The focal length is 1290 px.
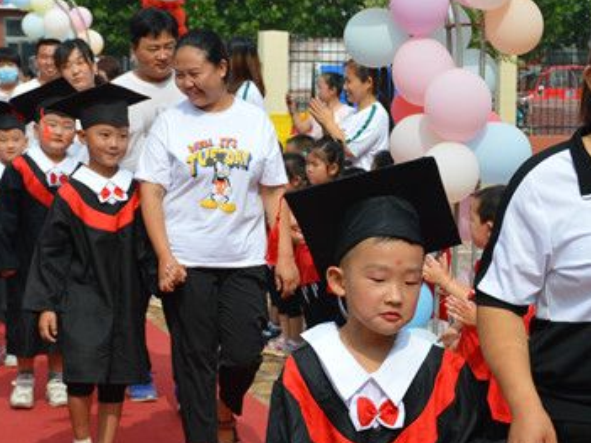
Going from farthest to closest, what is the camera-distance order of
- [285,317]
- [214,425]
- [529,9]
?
[285,317] > [529,9] > [214,425]

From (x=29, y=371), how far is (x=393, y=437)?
15.4 feet

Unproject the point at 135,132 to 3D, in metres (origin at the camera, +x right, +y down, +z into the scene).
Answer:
(-0.84, -0.47, 6.76)

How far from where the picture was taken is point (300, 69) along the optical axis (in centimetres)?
2393

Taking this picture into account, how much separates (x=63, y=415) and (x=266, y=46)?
14.6 metres

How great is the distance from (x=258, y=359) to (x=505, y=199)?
3130mm

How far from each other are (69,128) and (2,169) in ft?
3.71

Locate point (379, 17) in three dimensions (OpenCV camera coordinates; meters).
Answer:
(0.48, -1.17, 7.35)

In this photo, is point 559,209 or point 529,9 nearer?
point 559,209

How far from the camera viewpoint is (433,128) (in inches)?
265

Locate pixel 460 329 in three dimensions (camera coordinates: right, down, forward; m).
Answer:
(0.63, 0.41, 4.89)

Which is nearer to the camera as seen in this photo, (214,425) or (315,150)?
(214,425)

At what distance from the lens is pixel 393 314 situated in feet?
10.0

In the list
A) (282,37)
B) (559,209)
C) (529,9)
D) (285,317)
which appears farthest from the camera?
(282,37)

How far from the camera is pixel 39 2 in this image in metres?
19.3

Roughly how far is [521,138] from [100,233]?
2412 millimetres

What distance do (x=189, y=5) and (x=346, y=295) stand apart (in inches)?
1325

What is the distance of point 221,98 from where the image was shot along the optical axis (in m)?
5.78

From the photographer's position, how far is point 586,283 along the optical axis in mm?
2748

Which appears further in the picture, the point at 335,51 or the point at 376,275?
the point at 335,51

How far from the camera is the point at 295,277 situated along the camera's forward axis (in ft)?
18.8

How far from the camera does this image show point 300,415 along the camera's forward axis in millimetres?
3037

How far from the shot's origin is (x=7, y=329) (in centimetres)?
774
